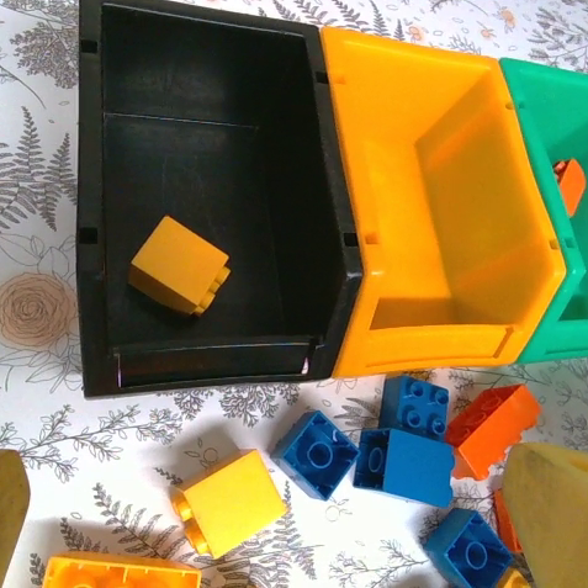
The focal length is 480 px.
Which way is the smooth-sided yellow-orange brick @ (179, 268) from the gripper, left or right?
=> left
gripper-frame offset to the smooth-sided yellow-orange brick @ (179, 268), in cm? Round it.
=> 4 cm to the left, 2 cm down, 15 cm forward
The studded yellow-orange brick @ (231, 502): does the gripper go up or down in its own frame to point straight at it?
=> down
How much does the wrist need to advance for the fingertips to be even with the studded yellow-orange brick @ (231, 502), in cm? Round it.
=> roughly 8 cm
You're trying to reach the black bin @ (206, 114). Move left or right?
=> left
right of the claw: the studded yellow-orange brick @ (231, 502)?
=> no
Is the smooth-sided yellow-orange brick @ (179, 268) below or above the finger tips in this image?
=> above
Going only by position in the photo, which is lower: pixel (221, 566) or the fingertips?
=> pixel (221, 566)
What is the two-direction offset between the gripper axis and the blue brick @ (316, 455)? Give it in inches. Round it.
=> 1 in to the right, 4 in down
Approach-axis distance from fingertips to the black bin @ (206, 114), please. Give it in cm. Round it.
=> roughly 24 cm
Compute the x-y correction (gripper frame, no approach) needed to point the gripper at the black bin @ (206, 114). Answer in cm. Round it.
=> 3 cm to the left, 4 cm up
